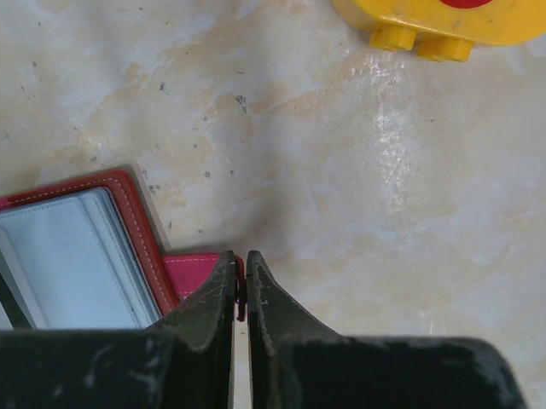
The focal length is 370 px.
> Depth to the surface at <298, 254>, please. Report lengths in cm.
16.1 cm
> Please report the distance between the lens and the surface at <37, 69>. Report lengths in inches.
5.4 in
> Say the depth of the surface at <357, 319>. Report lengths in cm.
17.1 cm
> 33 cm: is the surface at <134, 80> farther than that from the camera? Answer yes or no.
no
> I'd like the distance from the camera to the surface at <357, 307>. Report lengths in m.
0.169 m
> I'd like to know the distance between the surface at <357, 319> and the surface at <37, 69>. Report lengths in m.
0.170 m
